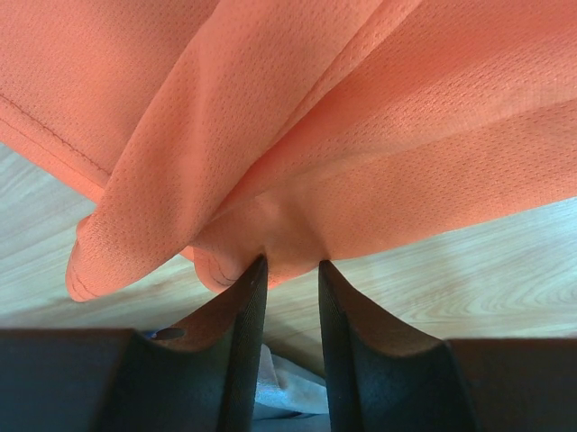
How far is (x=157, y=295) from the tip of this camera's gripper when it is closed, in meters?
0.078

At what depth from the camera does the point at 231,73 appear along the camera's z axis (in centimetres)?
7.5

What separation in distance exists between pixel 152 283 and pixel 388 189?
123 mm

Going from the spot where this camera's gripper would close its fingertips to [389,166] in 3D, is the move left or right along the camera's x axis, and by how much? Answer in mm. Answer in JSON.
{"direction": "right", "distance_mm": 29}

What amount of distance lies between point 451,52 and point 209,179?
0.208 feet

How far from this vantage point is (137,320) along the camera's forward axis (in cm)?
20.4

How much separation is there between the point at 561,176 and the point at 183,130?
103 mm

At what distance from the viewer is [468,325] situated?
18.1 centimetres

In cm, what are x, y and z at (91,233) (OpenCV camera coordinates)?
(-5.6, 0.4, 9.6)

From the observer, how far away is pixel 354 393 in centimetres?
6.2

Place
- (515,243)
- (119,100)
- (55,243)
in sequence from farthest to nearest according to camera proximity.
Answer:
(55,243) → (515,243) → (119,100)

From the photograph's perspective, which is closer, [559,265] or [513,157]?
[513,157]

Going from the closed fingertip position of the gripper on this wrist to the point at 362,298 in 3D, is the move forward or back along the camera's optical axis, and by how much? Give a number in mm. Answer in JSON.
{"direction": "back", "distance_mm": 50}

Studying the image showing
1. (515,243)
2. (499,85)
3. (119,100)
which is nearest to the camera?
(499,85)

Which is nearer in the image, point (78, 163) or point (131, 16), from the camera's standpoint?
point (131, 16)

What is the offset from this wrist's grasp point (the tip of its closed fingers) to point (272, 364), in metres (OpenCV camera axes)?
(-0.009, 0.047, 0.012)

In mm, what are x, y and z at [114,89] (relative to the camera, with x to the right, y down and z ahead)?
(-50, -36, 96)

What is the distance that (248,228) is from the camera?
127 mm

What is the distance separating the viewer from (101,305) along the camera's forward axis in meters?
0.193

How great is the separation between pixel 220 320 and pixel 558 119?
0.097 m

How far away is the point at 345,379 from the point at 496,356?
44 millimetres

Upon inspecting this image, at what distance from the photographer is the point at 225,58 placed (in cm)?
7.4

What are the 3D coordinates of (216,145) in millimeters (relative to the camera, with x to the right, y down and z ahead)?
(-19, -18, 85)

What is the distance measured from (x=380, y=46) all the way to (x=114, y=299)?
17.8 cm

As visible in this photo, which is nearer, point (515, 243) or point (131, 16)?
point (131, 16)

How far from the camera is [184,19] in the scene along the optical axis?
0.267ft

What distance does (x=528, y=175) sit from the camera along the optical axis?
3.88 inches
